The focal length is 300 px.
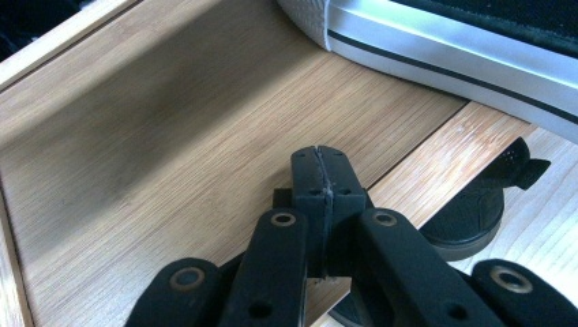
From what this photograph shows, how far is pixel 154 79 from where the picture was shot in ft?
0.512

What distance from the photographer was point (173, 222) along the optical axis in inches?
4.70

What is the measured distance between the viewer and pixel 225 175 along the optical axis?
0.406 feet

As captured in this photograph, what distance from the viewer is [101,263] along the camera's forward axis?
0.118 meters

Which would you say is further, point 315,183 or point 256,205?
point 256,205

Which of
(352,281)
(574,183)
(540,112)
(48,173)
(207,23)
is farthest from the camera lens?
(574,183)

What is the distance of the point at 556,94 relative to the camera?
94 mm

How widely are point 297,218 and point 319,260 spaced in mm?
17

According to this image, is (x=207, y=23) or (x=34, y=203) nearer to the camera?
(x=34, y=203)

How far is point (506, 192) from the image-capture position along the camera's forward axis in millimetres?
270

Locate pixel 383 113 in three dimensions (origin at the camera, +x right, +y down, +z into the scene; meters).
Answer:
(0.038, -0.020, 0.120)

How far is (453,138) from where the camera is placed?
10.5 centimetres

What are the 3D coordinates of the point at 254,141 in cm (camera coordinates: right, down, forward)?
(-1.5, -1.0, 12.8)

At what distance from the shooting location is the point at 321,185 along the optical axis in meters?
0.080

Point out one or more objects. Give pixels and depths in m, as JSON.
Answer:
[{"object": "sneaker", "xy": [450, 52], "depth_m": 0.104}]

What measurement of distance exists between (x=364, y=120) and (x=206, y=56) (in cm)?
9.1

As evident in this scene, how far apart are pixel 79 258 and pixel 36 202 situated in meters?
0.042

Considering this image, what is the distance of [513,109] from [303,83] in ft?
0.268
